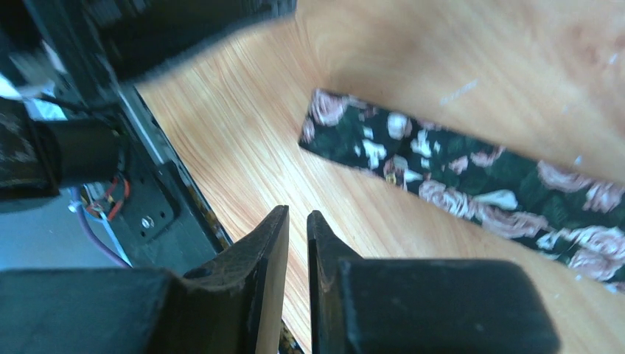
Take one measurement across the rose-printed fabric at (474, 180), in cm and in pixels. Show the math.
Actual size ≈ 4.6 cm
Endpoints: (458, 217), (491, 144)
Size in pixels = sqrt((491 - 458)^2 + (217 - 144)^2) = 80 px
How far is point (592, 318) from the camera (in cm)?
17.4
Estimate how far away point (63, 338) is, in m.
0.03
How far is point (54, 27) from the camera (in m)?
0.08
